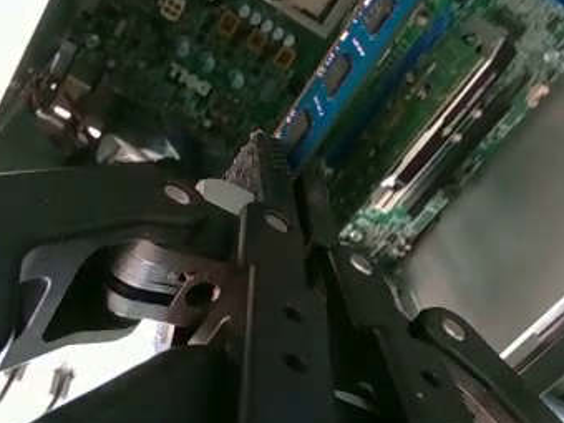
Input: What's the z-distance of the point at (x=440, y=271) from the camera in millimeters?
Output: 405 millimetres
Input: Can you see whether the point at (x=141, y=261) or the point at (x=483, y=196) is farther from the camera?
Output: The point at (x=483, y=196)
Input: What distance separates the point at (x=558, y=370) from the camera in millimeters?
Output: 291 millimetres
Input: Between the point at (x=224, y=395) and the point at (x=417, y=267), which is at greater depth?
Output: The point at (x=417, y=267)
